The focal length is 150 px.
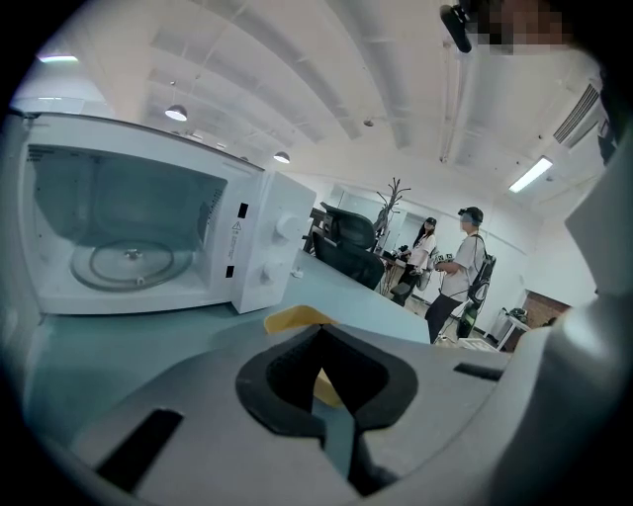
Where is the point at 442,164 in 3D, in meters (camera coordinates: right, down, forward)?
(3.356, -2.406, 2.999)

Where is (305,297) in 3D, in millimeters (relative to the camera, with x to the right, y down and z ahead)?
(-36, 123, 399)

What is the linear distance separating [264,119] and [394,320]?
564.2cm

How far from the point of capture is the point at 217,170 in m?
0.153

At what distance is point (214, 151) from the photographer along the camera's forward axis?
14.0 cm

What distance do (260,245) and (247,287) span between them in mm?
75

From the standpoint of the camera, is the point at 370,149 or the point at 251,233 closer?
the point at 251,233

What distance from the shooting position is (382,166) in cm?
382.7

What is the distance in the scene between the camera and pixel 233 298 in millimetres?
244

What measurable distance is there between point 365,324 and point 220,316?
13.55 inches

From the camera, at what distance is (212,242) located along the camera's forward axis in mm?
202

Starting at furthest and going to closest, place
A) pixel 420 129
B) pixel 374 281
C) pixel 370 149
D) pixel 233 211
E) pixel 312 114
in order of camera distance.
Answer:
pixel 370 149
pixel 312 114
pixel 420 129
pixel 374 281
pixel 233 211

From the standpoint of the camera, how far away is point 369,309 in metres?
0.466

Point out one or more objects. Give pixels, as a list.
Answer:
- turntable (130, 266)

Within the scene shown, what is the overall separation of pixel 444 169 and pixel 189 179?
198.16 inches

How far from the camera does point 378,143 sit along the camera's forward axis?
3745mm

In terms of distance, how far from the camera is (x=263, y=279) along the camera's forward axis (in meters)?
0.246

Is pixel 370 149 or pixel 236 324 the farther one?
pixel 370 149
